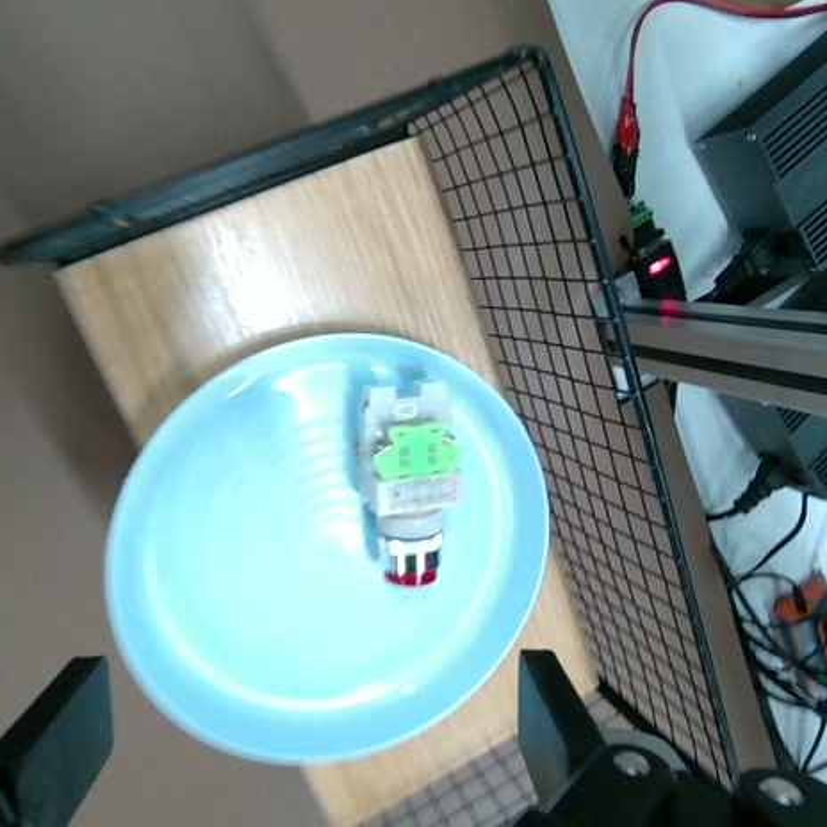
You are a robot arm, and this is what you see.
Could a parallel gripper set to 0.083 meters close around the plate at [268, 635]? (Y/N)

N

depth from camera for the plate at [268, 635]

Its depth is about 29.5 centimeters.

